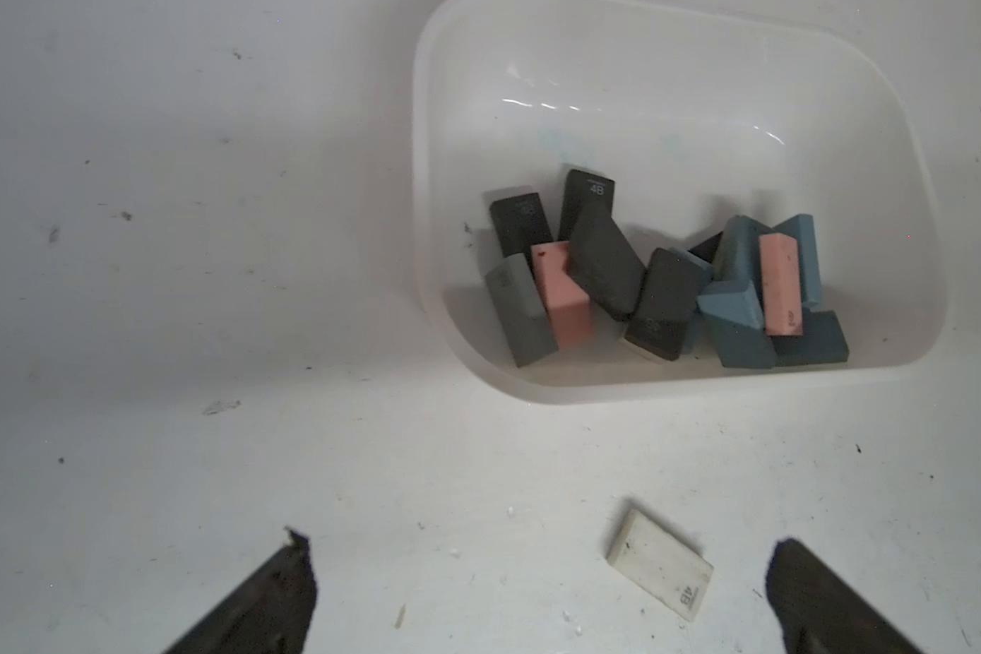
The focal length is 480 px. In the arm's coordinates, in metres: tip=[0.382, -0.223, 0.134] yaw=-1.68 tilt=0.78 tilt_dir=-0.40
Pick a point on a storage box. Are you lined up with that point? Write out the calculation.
Storage box: at (595, 62)
Spot straight below the gripper: (459, 495)
Error right in the image ≈ 0.054 m
Error up in the image ≈ 0.191 m
Image right, in the arm's axes = (cos(yaw), sin(yaw)) = (cos(-1.68), sin(-1.68)) = (-0.109, -0.994)
Image up, in the arm's axes = (-sin(yaw), cos(yaw)) = (0.994, -0.109)
Move = error right × image right + error up × image up = 0.054 × (-0.109, -0.994) + 0.191 × (0.994, -0.109) = (0.184, -0.074) m
Target = tip + move = (0.382, -0.223) + (0.184, -0.074) = (0.566, -0.297) m
Length of the move = √(0.184² + (-0.074)²) = 0.198 m
Lined up (within 0.02 m)? 0.198 ≥ 0.02, so no
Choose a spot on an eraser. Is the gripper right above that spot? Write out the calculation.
Eraser: at (660, 571)
Spot straight below the gripper: (459, 495)
Error right in the image ≈ 0.089 m
Error up in the image ≈ -0.031 m
Image right, in the arm's axes = (cos(yaw), sin(yaw)) = (cos(-1.68), sin(-1.68)) = (-0.109, -0.994)
Image up, in the arm's axes = (-sin(yaw), cos(yaw)) = (0.994, -0.109)
Move = error right × image right + error up × image up = 0.089 × (-0.109, -0.994) + (-0.031) × (0.994, -0.109) = (-0.041, -0.085) m
Target = tip + move = (0.382, -0.223) + (-0.041, -0.085) = (0.341, -0.308) m
Length of the move = √((-0.041)² + (-0.085)²) = 0.094 m
Lined up (within 0.02 m)? 0.094 ≥ 0.02, so no
